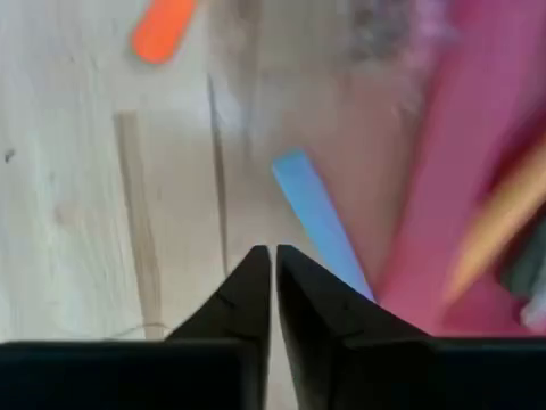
Question: Say which is nearer to the lens: the surface at x=391, y=194 or the surface at x=357, y=316.
[A] the surface at x=357, y=316
[B] the surface at x=391, y=194
Answer: [A]

Question: Say which is nearer to the lens: the surface at x=126, y=326 or the surface at x=152, y=34.
[A] the surface at x=152, y=34
[B] the surface at x=126, y=326
Answer: [A]

Question: Say which is nearer to the lens: the surface at x=22, y=303 or the surface at x=206, y=100.
[A] the surface at x=206, y=100
[B] the surface at x=22, y=303
Answer: [A]

Question: What's the depth of the surface at x=522, y=140 in this frame?
[A] 22.0 cm
[B] 15.0 cm
[C] 10.2 cm
[D] 7.0 cm
Answer: [B]

Question: Report the point-to-point distance between the surface at x=126, y=326 and the surface at x=522, y=140.
[A] 19.5 cm
[B] 37.3 cm
[C] 10.2 cm
[D] 5.3 cm
Answer: [A]

Question: need distance the surface at x=152, y=34 to the surface at x=357, y=316
[A] 13.2 cm
[B] 18.8 cm
Answer: [A]

Question: Measure the surface at x=206, y=100 to the surface at x=22, y=303, straight line.
[A] 14.4 cm
[B] 25.9 cm
Answer: [A]

